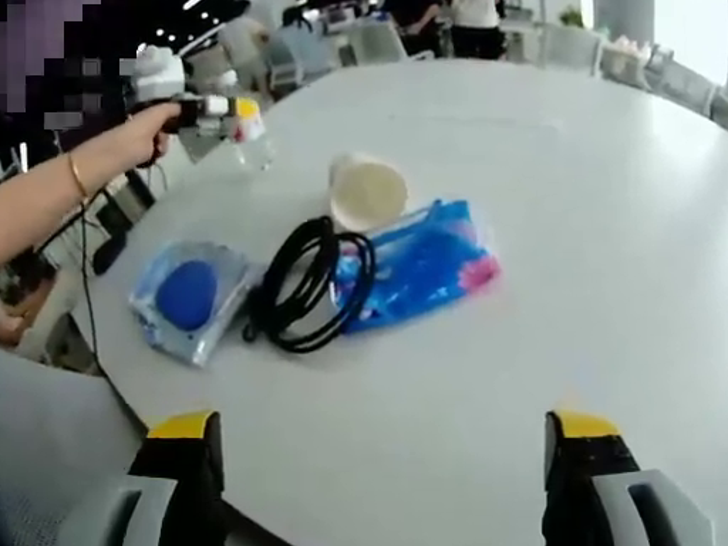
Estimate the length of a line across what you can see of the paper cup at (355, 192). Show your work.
Real span ≈ 7.3 cm
Endpoints: (327, 192), (407, 192)
Span in the image = 407 − 327 = 80 px
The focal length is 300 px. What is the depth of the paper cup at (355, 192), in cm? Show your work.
Depth = focal length × real span / span in the image = 300 × 7.3 / 80 = 27.4 cm
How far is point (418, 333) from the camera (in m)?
0.208
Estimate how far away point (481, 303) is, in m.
0.213
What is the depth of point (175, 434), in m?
0.075
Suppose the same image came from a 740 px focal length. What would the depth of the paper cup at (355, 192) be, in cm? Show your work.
Depth = focal length × real span / span in the image = 740 × 7.3 / 80 = 67.5 cm
